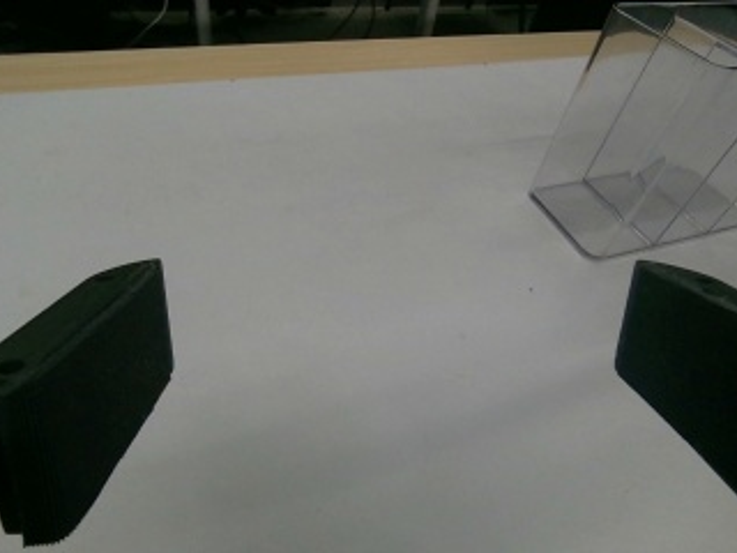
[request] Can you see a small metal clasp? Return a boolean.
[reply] false
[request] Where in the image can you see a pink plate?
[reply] There isn't a pink plate in this view.
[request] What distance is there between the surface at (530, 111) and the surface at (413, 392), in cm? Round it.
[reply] It's about 25 centimeters.
